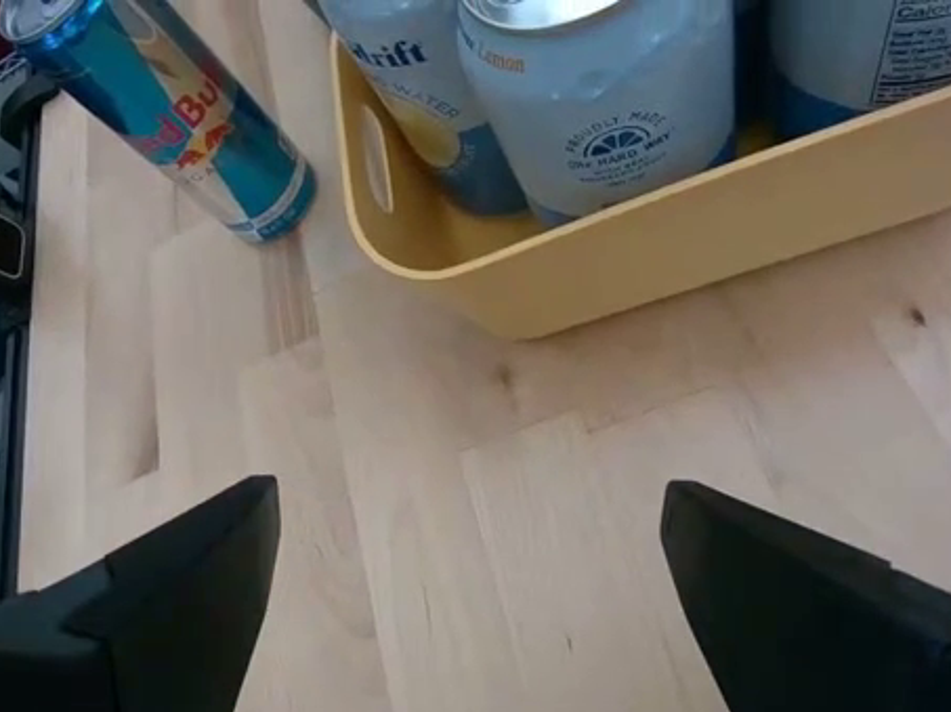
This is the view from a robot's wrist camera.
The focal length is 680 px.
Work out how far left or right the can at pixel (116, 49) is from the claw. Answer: Left: 114mm.
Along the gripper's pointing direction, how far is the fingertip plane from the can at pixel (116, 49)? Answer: 169mm.
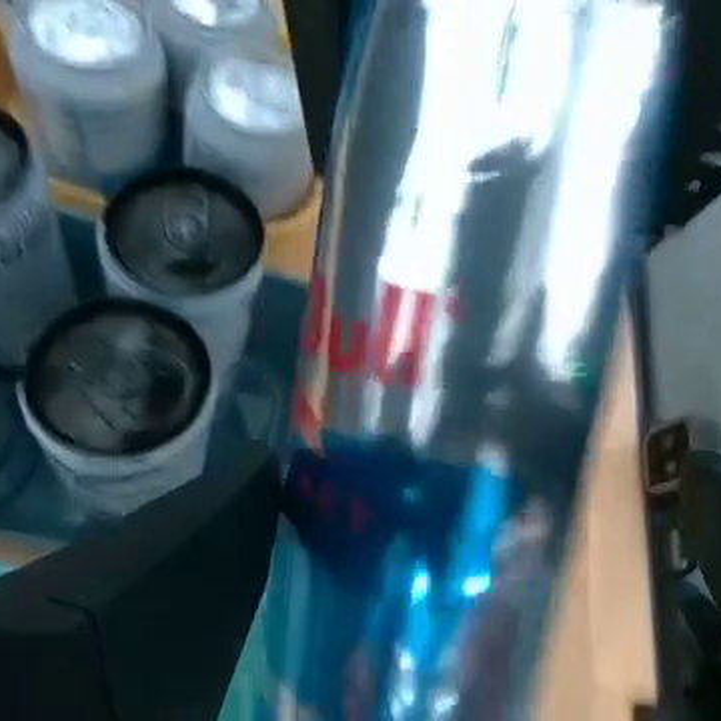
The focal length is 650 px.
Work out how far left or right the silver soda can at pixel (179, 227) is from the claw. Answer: Left: 100mm.
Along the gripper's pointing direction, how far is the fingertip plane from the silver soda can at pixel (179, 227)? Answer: 134mm.
